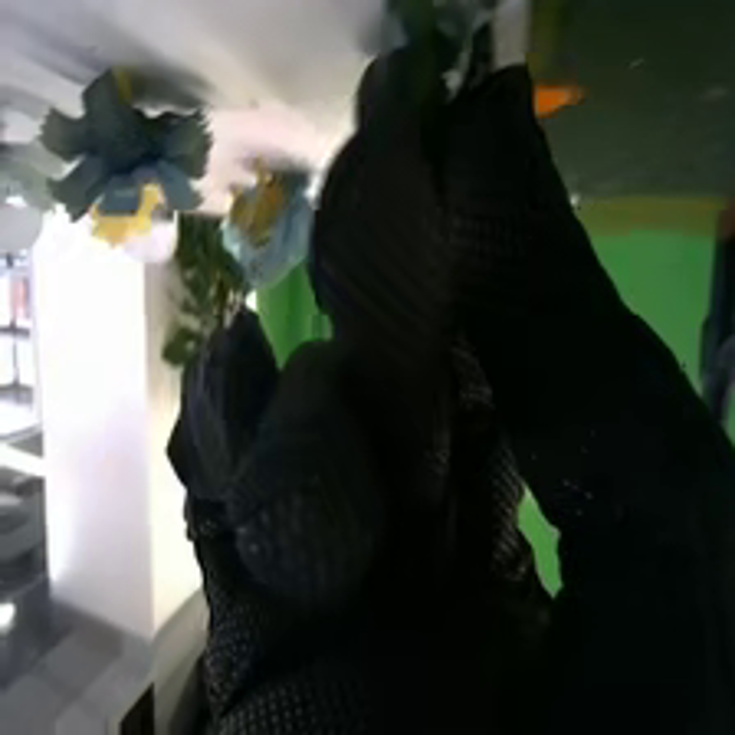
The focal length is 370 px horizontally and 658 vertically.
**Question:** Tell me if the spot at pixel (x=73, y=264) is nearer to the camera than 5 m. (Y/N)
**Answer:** Y

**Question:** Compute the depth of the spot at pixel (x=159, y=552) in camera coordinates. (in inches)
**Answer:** It's about 110.0 in away.

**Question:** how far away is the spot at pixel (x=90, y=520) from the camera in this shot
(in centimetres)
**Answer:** About 286.2 cm from the camera.

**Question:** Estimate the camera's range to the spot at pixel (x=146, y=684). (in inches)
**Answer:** I'd say 108.5 in.

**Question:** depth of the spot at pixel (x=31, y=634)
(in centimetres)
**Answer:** It's 298.3 cm away.

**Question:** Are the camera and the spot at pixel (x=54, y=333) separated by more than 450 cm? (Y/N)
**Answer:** N

